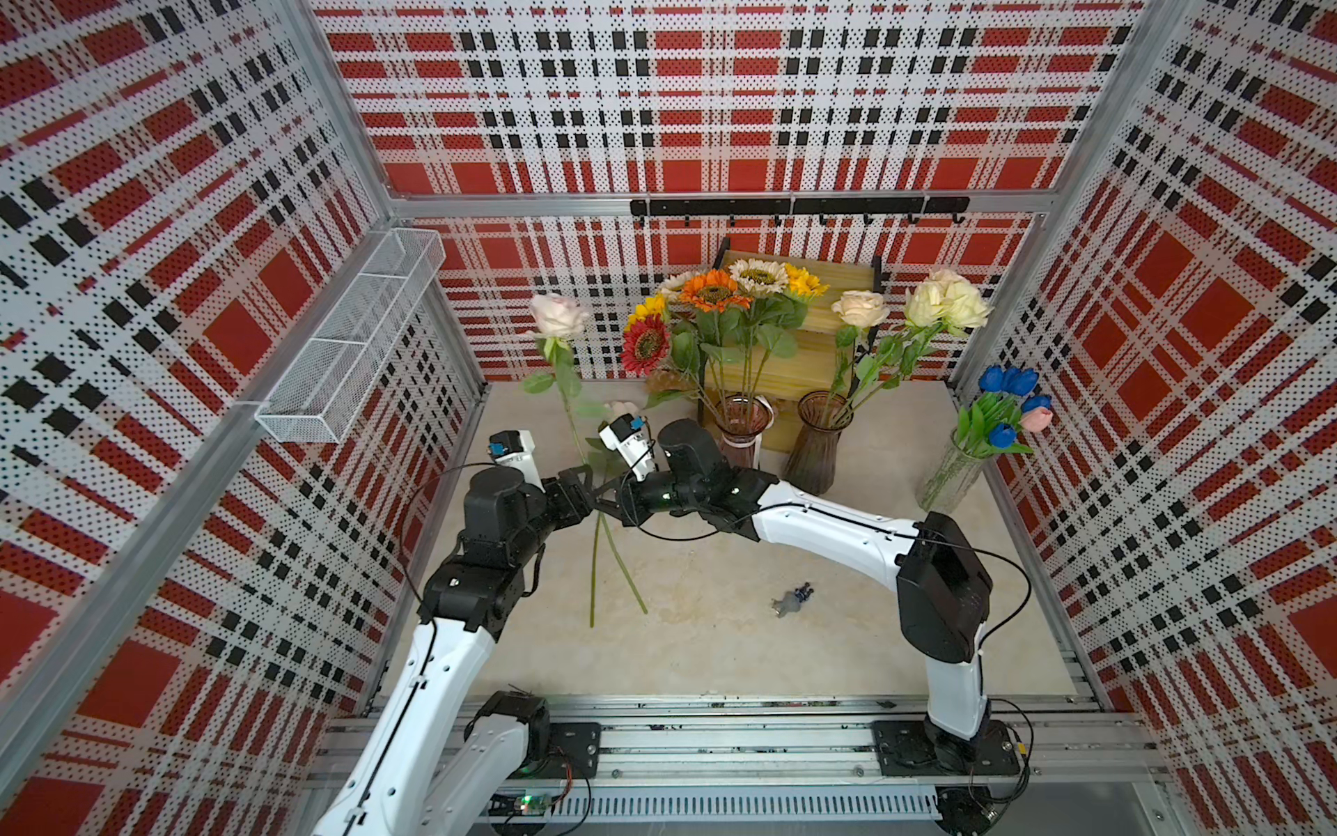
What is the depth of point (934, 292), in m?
0.712
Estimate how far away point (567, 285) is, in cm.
108.5
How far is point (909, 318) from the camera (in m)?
0.737
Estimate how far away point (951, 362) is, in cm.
123.9
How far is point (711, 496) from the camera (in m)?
0.647
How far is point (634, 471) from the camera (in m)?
0.698
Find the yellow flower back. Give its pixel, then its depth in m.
(656, 303), 0.754 m
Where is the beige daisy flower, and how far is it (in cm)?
(764, 281), 74.9 cm
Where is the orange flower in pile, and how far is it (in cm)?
(712, 293), 75.2 cm
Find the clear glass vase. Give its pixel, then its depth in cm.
(961, 471), 89.7 cm
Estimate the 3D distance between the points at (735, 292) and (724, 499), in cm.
31.9
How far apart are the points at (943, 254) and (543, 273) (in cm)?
81.8
